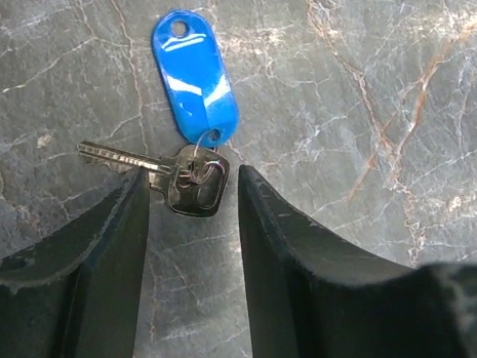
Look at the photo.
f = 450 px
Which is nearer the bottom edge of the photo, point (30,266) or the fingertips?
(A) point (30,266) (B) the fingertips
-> A
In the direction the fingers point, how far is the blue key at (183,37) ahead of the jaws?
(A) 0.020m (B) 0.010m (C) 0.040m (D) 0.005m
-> C
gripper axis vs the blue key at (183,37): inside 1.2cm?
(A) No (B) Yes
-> A
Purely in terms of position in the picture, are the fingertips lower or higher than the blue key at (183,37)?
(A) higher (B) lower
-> B
